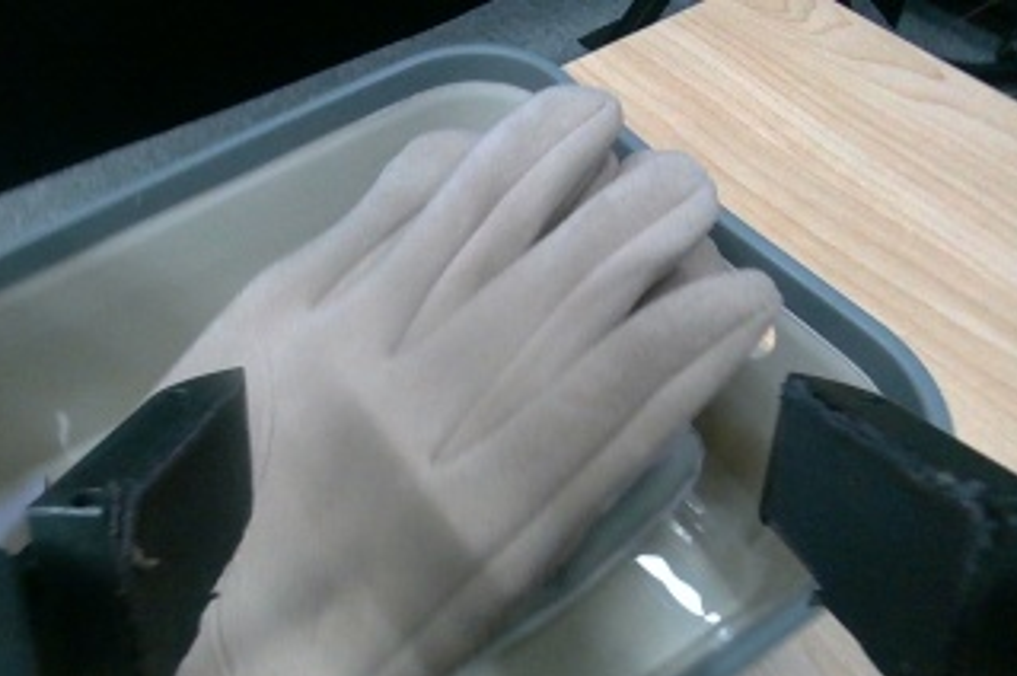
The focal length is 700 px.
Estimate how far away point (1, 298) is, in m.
0.207
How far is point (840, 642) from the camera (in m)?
0.203
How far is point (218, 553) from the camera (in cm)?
8.5
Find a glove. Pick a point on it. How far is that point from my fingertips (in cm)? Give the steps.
Where the fingertips would meet: at (493, 422), depth: about 11.2 cm
Glove: at (482, 342), depth: about 13.9 cm
Ahead = object depth - fingertip depth = 13.9 - 11.2 = 2.7 cm
Right of the fingertips: about 0.0 cm
Down from the fingertips: about -1.4 cm
Distance = sqrt(ahead^2 + right^2 + down^2) = sqrt(2.7^2 + 0.0^2 + (-1.4)^2) = 3.0 cm
